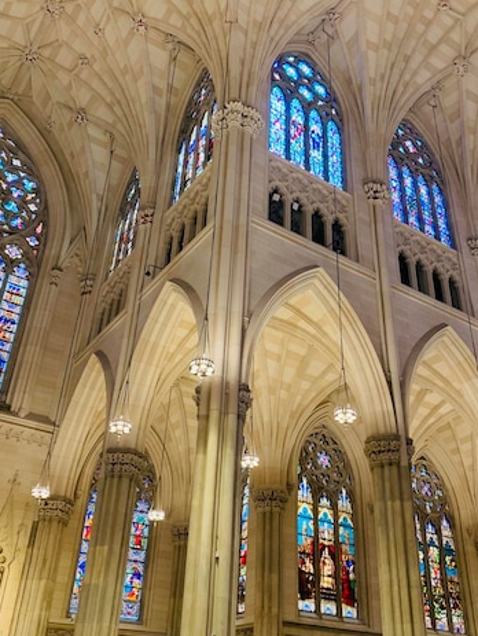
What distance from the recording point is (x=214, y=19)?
16.9m

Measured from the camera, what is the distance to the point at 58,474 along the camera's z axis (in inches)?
691

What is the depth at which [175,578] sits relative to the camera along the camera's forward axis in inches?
734

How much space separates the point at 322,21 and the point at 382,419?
11941mm

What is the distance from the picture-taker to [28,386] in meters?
18.5

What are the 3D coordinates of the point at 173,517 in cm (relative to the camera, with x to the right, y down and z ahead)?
(-191, 587, 1962)

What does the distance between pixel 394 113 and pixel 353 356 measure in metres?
8.28

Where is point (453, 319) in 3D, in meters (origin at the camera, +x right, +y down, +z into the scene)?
(5.41, 0.03, 16.46)

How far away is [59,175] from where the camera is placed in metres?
22.3

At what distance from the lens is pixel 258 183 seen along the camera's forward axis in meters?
14.9

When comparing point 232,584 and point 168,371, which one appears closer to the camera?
point 232,584

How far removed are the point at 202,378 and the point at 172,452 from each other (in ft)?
30.6

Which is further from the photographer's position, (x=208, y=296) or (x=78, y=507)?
(x=78, y=507)

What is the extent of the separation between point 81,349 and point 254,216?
7748 millimetres

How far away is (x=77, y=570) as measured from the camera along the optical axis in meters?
17.8

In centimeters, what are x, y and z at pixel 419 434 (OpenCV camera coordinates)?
(583, 376, 2118)

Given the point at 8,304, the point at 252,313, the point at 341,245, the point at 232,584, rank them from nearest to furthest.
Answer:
the point at 232,584 < the point at 252,313 < the point at 341,245 < the point at 8,304

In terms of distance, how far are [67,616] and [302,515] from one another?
6901 millimetres

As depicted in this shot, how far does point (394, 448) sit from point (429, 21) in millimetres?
12849

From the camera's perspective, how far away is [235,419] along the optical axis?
1133cm

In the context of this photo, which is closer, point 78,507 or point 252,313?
point 252,313

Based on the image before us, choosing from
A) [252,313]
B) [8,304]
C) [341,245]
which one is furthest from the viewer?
[8,304]

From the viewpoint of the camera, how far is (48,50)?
19.9 metres
